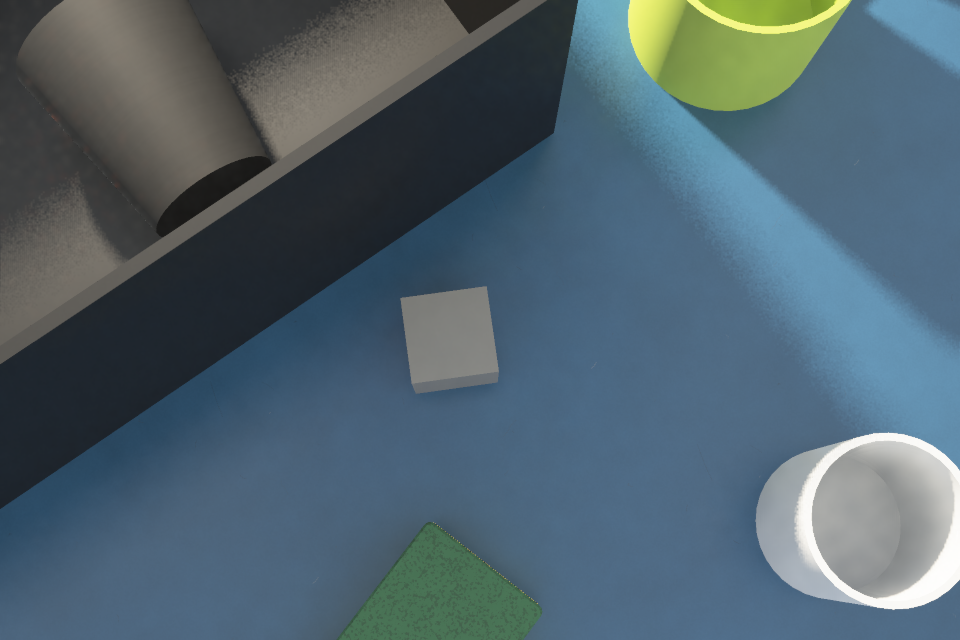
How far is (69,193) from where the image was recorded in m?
0.60

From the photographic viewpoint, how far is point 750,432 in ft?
1.90

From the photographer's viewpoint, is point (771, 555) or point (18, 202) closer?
point (771, 555)

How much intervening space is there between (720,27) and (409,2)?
0.17m

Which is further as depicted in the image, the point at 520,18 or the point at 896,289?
the point at 896,289

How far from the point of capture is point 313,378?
584 mm

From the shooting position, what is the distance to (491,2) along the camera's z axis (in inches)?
21.26

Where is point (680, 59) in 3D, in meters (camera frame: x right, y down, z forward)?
(0.089, -0.116, 0.567)

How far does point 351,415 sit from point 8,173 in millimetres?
199

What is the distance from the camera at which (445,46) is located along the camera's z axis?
1.998 feet

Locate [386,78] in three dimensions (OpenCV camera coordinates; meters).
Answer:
(-0.045, -0.115, 0.606)

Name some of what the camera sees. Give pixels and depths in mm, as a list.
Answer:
- cube (450,340): 549 mm

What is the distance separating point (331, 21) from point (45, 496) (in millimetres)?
258

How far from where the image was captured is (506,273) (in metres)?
0.59

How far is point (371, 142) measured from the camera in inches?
17.77

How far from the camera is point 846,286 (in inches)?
23.31

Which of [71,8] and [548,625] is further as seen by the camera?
[548,625]

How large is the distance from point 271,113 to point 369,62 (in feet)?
0.17
